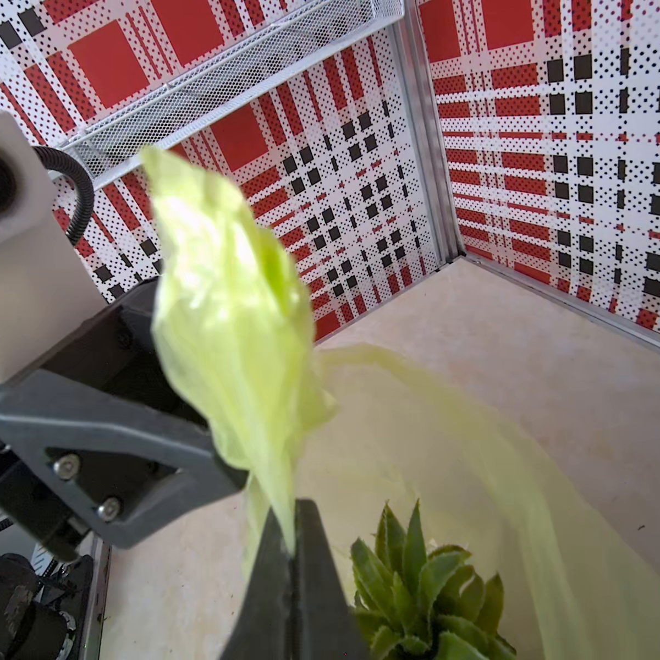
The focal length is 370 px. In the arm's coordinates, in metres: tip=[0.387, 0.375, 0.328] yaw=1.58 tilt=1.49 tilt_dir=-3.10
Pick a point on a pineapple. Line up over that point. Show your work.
Pineapple: at (426, 594)
Where the gripper would land: (291, 535)
Error right in the image ≈ 0.024 m
Error up in the image ≈ 0.031 m (measured in the arm's xy plane; from this camera angle, the point appears below the landing spot)
Image right, in the arm's axes = (cos(yaw), sin(yaw)) = (cos(1.58), sin(1.58)) = (-0.009, 1.000)
Image up, in the arm's axes = (-sin(yaw), cos(yaw)) = (-1.000, -0.009)
Move = error right * image right + error up * image up = 0.024 * (-0.009, 1.000) + 0.031 * (-1.000, -0.009) = (-0.031, 0.024) m
Target = tip + move = (0.387, 0.375) + (-0.031, 0.024) = (0.356, 0.399) m
Distance to move = sqrt((-0.031)^2 + 0.024^2) = 0.039 m
Lined up before the move (within 0.02 m)? 0.039 >= 0.02, so no
